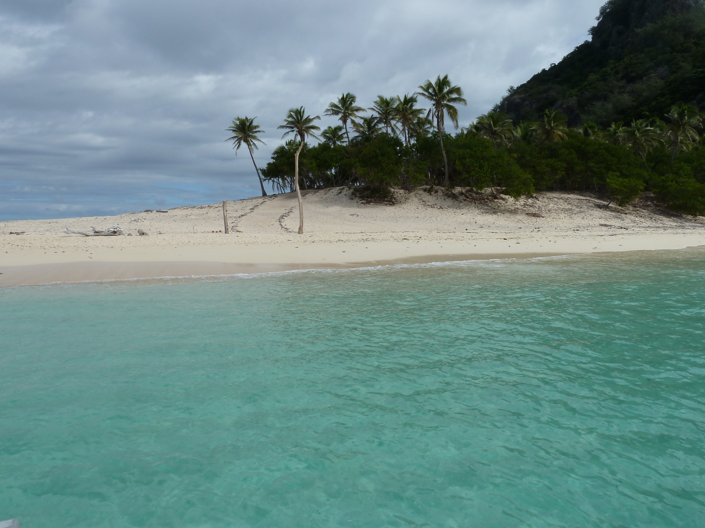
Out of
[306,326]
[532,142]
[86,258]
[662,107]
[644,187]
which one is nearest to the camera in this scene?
[306,326]

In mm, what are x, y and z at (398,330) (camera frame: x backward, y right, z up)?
(-7379, 782, -1151)

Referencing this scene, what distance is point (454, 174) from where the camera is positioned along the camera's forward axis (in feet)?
159

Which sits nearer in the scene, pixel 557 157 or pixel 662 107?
pixel 557 157

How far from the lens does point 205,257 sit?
16766 mm

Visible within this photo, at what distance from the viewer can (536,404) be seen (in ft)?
15.2

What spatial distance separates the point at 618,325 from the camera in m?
7.41

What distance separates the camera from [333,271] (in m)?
14.7

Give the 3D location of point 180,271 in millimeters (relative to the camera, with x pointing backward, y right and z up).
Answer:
(-14391, -5760, -257)

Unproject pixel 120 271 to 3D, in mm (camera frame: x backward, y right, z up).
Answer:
(-14320, -7734, -255)

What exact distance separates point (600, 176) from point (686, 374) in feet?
140

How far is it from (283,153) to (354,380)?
5736cm

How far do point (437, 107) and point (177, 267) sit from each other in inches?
1378

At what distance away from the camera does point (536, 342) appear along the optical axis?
6.59 m

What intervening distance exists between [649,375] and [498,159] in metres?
37.5

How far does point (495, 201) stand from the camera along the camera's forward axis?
41250mm

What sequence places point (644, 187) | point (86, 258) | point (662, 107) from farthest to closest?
point (662, 107), point (644, 187), point (86, 258)

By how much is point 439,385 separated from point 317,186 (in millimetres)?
58414

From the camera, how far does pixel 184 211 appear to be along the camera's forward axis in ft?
159

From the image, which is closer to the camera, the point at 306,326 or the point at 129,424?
the point at 129,424

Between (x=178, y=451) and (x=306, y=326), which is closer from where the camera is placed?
(x=178, y=451)

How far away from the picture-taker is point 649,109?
7475cm

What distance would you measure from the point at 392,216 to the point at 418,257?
21524 millimetres
